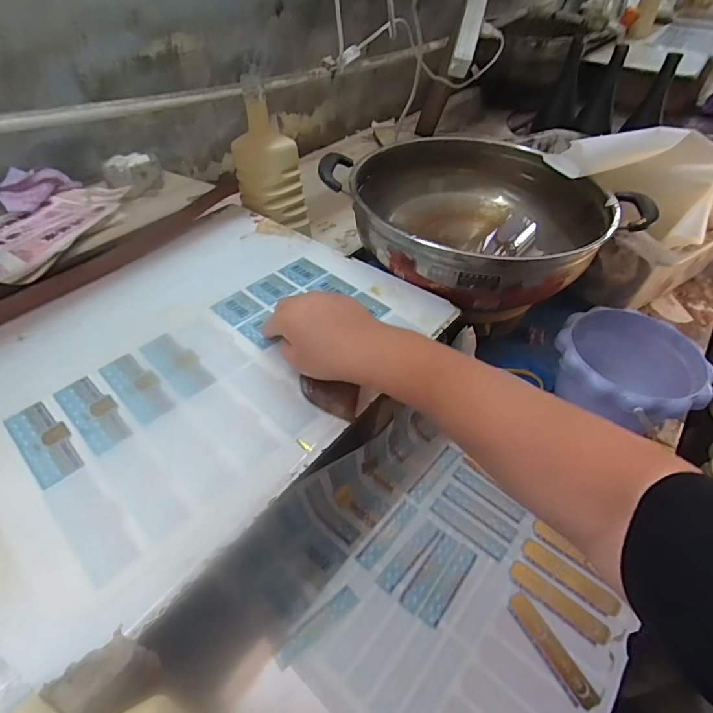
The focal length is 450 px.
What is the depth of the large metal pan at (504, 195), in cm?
60.9
